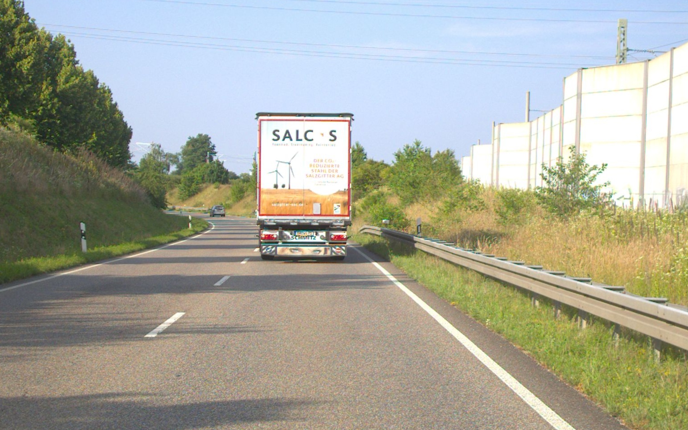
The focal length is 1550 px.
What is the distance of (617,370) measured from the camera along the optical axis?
13723 millimetres

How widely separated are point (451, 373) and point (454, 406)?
2.37m

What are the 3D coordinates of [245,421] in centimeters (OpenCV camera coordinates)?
(-69, 144, 1085)

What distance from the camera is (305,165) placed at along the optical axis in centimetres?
4090

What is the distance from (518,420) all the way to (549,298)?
1176cm

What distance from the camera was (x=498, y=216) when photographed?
184ft

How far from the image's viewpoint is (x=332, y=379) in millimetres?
13532

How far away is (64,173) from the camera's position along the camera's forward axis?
7302 cm

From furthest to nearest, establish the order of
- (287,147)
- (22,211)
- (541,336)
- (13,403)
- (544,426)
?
(22,211) > (287,147) > (541,336) > (13,403) > (544,426)

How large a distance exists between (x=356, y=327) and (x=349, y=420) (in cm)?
823

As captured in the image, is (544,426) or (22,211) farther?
(22,211)

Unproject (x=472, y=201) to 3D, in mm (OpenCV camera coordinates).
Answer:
(5906, -599, 71404)

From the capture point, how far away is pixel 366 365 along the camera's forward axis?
48.4ft

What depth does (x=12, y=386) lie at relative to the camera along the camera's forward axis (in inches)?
501

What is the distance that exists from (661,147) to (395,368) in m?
45.5

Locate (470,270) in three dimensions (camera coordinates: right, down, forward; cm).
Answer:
(263, 115, 3229)

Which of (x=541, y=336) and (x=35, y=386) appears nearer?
(x=35, y=386)

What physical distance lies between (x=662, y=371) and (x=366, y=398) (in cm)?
295

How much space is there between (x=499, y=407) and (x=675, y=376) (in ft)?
7.24

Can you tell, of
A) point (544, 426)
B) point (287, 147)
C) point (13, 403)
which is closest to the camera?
point (544, 426)

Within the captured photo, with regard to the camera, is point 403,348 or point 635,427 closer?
point 635,427

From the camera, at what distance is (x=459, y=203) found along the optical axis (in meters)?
71.1

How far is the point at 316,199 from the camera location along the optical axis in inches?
1602
